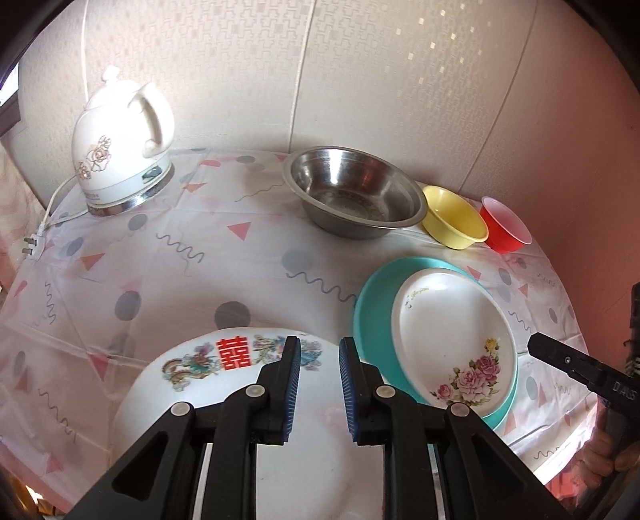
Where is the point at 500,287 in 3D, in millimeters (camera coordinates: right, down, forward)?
(258, 12, 277)

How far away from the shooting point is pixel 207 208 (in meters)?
0.259

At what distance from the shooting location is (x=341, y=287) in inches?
8.87

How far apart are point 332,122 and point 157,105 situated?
273mm

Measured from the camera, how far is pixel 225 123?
1.046 feet

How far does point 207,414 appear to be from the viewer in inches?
2.62

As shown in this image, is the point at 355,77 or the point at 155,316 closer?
the point at 155,316

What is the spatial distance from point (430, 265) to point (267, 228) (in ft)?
0.611

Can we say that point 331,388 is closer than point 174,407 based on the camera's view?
No

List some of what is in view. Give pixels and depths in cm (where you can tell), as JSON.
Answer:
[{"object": "white rose-patterned plate", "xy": [452, 340], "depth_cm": 20.4}, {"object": "red character", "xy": [233, 354], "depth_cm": 14.2}, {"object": "patterned cloth", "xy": [192, 256], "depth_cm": 21.5}, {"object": "steel bowl", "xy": [352, 192], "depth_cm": 32.2}, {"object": "red bowl", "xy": [506, 223]}, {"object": "yellow bowl", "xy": [454, 222]}]

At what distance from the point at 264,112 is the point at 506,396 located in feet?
1.574

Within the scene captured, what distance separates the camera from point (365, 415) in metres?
0.070

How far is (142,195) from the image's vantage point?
24.6 cm

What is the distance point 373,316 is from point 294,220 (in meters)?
0.139

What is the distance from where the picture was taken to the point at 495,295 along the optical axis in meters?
0.264

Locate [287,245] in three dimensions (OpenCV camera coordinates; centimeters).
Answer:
(-3.1, -3.3, 24.5)

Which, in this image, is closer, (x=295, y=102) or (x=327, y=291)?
(x=327, y=291)

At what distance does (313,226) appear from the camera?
27.0 centimetres
